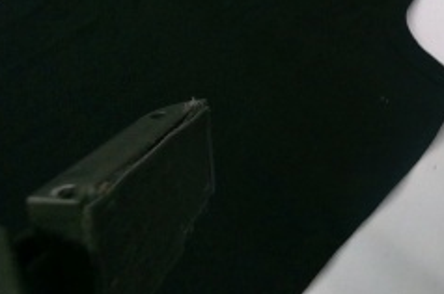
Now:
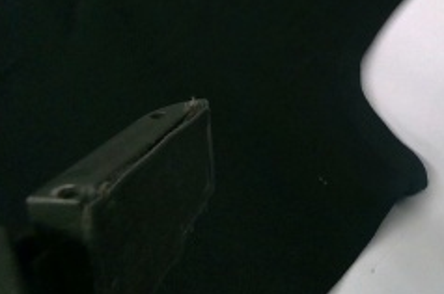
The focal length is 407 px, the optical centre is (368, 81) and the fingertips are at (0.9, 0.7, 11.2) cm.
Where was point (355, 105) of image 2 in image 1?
[405, 43]
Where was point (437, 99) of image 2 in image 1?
out of view
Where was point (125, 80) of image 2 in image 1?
[196, 31]
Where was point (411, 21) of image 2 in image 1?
out of view
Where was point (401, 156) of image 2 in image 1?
out of view
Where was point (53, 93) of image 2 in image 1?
[130, 42]
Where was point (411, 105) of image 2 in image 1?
out of view
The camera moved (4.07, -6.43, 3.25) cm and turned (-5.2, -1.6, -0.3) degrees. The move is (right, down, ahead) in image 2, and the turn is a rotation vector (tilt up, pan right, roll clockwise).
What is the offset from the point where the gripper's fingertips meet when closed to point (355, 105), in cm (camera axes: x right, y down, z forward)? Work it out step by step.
In image 1: (405, 43)
Lens distortion: small
With the camera's turn undone = (405, 43) rotated by (5.2, 1.6, 0.3) degrees = (417, 5)
Shift in y = 5 - 105 = -100 px
Pixels from centre = 5 - 81 = -76 px
Depth = (focal length * move down - pixels from centre * move ahead) / shift = (407 * (-6.43) - (-76) * 3.25) / (-100) = (-2617.01 - (-247)) / (-100) = -2370.01 / (-100) = 23.7 cm
Right of the camera = (x - centre x) * depth / focal length = (355 - 368) * 23.7 / 407 = -0.8 cm
Down from the camera = (y - centre y) * depth / focal length = (105 - 81) * 23.7 / 407 = 1.4 cm
Offset = (right, down, depth) - fingertips = (-0.8, 1.4, 23.7) - (0.9, 0.7, 11.2) = (-1.7, 0.7, 12.5) cm
Between the fingers? no
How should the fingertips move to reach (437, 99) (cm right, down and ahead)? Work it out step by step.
In image 1: out of view, so can't triangulate
Estimated depth ~ 24.5 cm
Right of the camera = (x - centre x) * depth / focal length = (437 - 368) * 24.5 / 407 = 4.2 cm
Down from the camera = (y - centre y) * depth / focal length = (99 - 81) * 24.5 / 407 = 1.1 cm
Offset = (right, down, depth) - fingertips = (4.2, 1.1, 24.5) - (0.9, 0.7, 11.2) = (3.3, 0.4, 13.3) cm
Between the fingers? no
